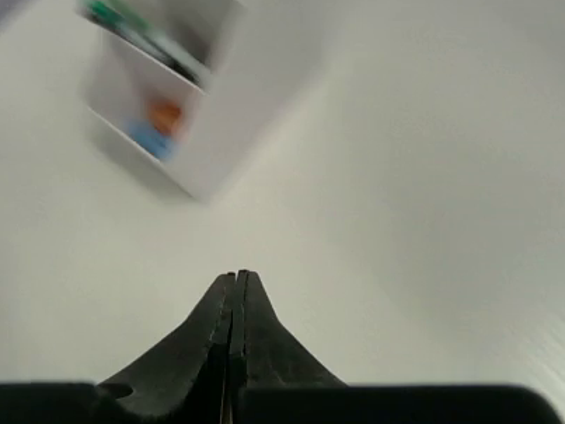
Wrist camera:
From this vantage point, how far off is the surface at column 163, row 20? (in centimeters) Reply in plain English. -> The surface at column 163, row 20 appears at a camera distance of 38.6 cm.
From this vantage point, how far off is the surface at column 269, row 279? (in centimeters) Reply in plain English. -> The surface at column 269, row 279 appears at a camera distance of 36.1 cm.
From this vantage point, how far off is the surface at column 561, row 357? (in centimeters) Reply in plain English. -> The surface at column 561, row 357 appears at a camera distance of 30.6 cm.
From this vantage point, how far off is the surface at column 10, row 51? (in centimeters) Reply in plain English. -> The surface at column 10, row 51 appears at a camera distance of 49.9 cm.
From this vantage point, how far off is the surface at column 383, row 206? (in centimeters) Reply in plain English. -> The surface at column 383, row 206 appears at a camera distance of 36.1 cm.
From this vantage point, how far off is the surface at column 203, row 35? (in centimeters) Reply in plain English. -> The surface at column 203, row 35 appears at a camera distance of 39.6 cm.
